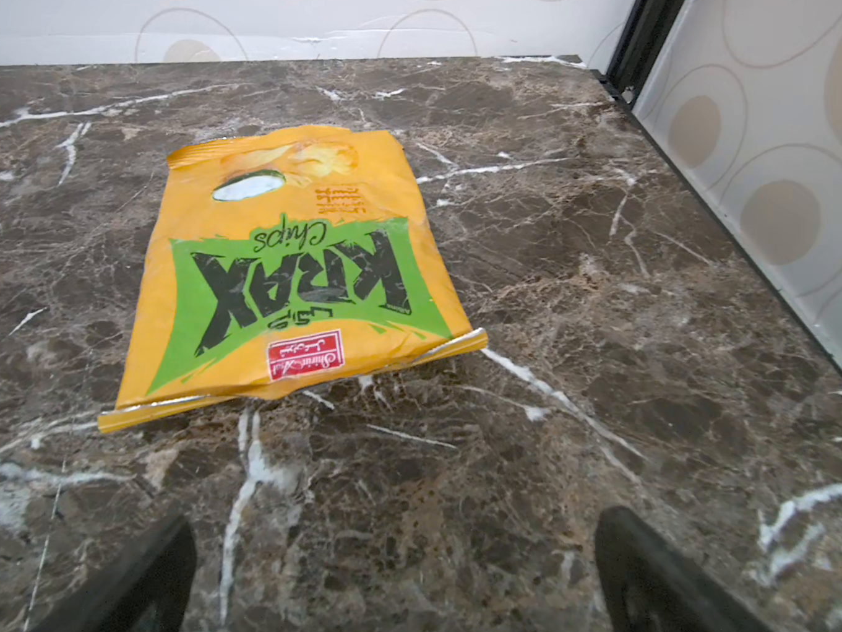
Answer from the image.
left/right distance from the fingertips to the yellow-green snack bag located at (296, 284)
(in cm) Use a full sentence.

To line the gripper up with the yellow-green snack bag, it needs to move 5.0 centimetres left.

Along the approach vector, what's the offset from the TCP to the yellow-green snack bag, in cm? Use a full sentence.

Measured along the approach axis, the fingertips are short of the yellow-green snack bag by 12.0 centimetres.

